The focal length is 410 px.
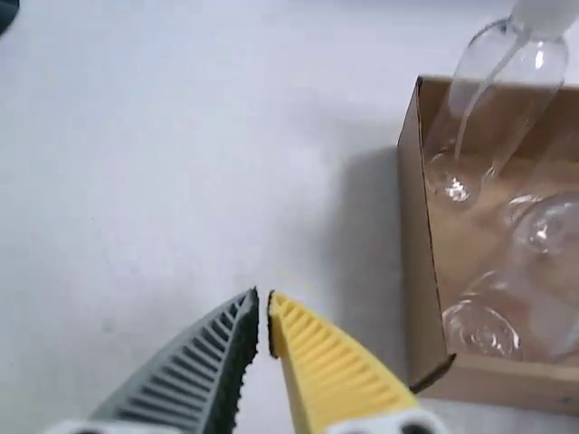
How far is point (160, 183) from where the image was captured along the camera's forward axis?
0.860 feet

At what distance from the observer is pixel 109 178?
0.265m

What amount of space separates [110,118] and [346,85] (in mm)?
180

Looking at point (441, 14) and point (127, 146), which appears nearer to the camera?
point (127, 146)

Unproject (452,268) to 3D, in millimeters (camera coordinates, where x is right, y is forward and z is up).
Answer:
(86, 217, -26)

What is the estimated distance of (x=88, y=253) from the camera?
232 millimetres

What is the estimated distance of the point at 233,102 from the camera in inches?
12.25

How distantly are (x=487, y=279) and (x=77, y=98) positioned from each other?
308mm

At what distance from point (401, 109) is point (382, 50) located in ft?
0.254

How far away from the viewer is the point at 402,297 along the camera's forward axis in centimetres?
21.5

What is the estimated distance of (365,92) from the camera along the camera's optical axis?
1.051ft

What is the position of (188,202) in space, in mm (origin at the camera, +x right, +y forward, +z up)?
(-62, 251, 10)

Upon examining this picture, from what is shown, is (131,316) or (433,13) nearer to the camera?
(131,316)

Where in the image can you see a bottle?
(488, 99)

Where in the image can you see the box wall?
(412, 227)

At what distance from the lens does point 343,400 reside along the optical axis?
0.084 m

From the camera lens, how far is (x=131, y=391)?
83 millimetres

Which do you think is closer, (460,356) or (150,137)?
(460,356)

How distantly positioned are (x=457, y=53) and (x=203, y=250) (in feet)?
0.911
